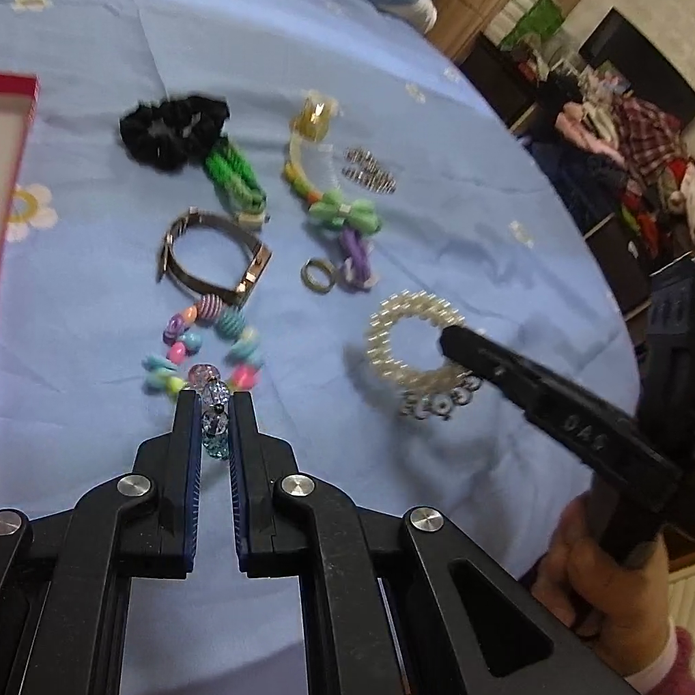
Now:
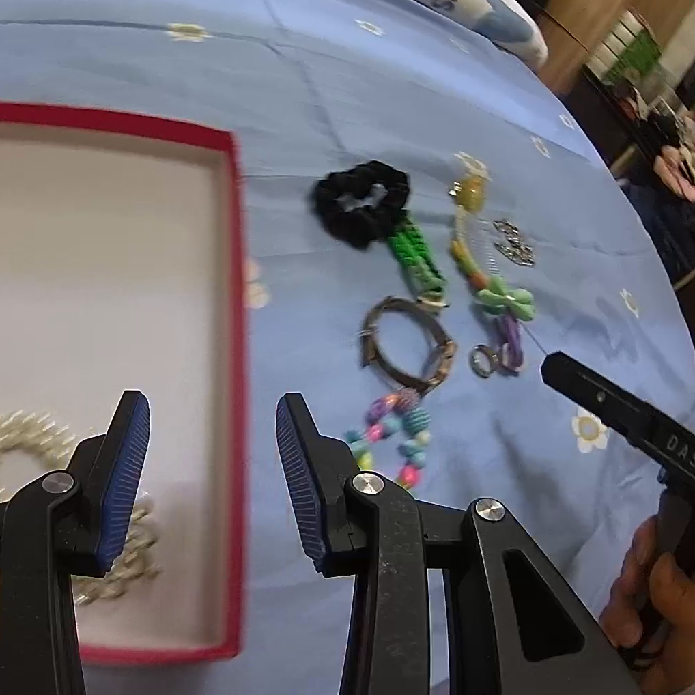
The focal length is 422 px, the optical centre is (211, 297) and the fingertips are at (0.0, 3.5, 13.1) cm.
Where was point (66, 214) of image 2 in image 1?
out of view
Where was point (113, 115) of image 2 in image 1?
out of view
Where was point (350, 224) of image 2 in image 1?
[155, 149]
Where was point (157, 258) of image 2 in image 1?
out of view
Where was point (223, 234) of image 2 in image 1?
[12, 165]
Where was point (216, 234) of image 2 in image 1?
[12, 168]
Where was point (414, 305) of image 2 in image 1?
[228, 221]
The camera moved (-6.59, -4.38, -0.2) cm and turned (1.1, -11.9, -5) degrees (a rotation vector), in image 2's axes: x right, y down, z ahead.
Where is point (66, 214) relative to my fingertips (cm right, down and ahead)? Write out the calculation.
Same point in image 1: out of view, so can't triangulate
Depth ≈ 23.0 cm
Right of the camera ≈ -8.4 cm
Down from the camera ≈ -4.8 cm
Offset = (right, down, depth) − fingertips = (-8.4, -4.8, 23.0) − (0.0, 3.5, 13.1) = (-8.4, -8.3, 9.9) cm
Is that point where the fingertips would close? no
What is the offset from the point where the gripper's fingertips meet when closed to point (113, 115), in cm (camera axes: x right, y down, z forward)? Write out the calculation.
Same point in image 1: out of view, so can't triangulate
Depth ≈ 25.5 cm
Right of the camera ≈ -6.5 cm
Down from the camera ≈ -12.0 cm
Offset = (right, down, depth) − fingertips = (-6.5, -12.0, 25.5) − (0.0, 3.5, 13.1) = (-6.5, -15.5, 12.4) cm
Is that point where the fingertips would close? no
